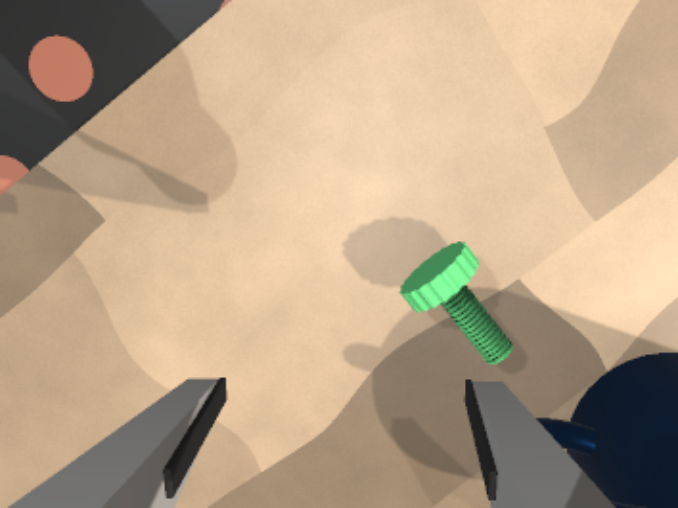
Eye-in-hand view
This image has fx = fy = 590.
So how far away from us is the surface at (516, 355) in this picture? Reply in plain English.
It's 22.4 centimeters away.
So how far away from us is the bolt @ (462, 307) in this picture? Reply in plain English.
It's 20.1 centimeters away.
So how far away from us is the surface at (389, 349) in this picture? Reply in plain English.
It's 22.7 centimeters away.
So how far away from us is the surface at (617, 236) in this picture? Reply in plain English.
It's 21.0 centimeters away.
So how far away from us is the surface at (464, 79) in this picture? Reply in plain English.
It's 20.2 centimeters away.
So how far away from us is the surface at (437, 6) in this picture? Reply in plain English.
It's 19.7 centimeters away.
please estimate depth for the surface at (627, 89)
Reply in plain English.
About 19.8 centimeters from the camera.
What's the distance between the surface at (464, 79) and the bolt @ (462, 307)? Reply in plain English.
About 7.9 centimeters, straight-line.
